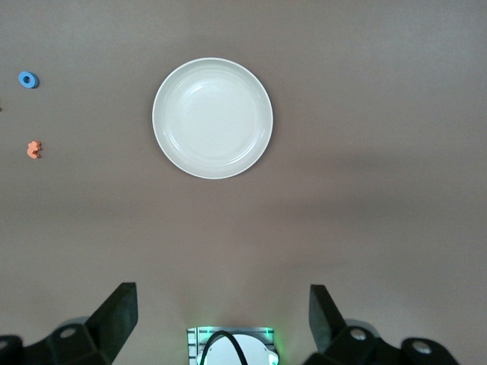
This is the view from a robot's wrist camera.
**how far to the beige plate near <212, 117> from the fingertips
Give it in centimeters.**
38.4 cm.

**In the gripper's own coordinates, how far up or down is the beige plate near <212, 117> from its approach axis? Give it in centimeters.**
Up 13.3 cm.

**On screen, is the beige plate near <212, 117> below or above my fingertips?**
Above.

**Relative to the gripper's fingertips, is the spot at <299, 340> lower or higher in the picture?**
Lower.

